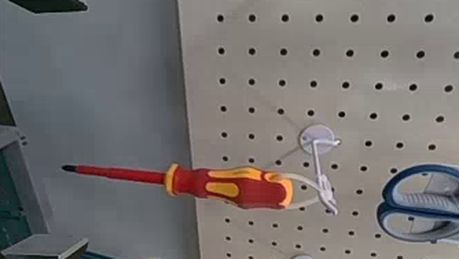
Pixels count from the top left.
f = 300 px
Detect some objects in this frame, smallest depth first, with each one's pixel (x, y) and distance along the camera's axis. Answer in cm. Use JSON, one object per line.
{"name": "red yellow screwdriver", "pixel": [248, 188], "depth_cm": 22.1}
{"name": "white pegboard hook", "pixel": [318, 139], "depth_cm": 29.5}

